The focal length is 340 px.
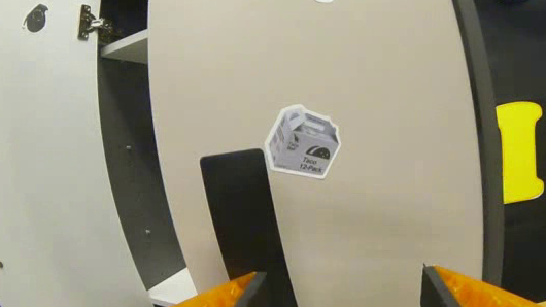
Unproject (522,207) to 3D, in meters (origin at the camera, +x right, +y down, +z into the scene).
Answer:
(0.753, 0.213, 0.794)

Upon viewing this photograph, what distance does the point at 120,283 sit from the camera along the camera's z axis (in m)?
0.431

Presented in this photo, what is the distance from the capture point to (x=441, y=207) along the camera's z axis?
0.269 metres

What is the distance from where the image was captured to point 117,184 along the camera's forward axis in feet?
1.583

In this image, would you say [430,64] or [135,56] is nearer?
[430,64]

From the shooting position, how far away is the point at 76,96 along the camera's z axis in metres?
0.404

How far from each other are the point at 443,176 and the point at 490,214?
69 millimetres

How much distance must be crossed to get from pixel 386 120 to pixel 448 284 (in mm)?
183

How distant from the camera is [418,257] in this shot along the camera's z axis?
0.914ft

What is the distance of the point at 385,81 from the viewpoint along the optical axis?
0.863 feet

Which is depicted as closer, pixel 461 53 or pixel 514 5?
pixel 461 53

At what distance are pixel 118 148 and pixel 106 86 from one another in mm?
114

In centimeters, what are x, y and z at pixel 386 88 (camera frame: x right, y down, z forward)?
(9.6, -6.3, 26.4)

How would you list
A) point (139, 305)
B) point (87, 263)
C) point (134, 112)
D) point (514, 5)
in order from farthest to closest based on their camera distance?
point (514, 5)
point (134, 112)
point (139, 305)
point (87, 263)

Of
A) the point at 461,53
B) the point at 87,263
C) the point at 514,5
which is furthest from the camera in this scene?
the point at 514,5

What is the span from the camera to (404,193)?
10.76 inches

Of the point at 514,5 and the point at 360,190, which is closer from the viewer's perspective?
the point at 360,190

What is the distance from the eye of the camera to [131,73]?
53.2cm

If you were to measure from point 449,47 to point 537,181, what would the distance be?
85.0 cm

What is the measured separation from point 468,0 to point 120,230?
0.559m

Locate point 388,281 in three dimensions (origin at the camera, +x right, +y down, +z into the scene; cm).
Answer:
(10.6, 14.5, 28.7)

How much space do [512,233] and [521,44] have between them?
0.676 m

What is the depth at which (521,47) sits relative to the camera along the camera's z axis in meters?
0.720
